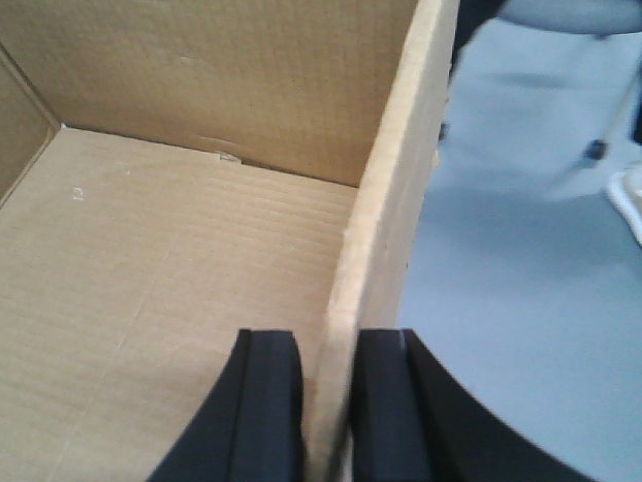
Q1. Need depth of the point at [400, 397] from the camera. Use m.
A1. 0.086 meters

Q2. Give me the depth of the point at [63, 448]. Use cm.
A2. 27.0 centimeters

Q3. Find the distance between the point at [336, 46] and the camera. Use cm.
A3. 23.9 centimeters

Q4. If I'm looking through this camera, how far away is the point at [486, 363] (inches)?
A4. 41.7 inches

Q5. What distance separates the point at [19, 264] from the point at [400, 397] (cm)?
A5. 32.4 centimeters

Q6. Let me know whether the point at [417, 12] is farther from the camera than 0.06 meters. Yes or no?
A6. Yes

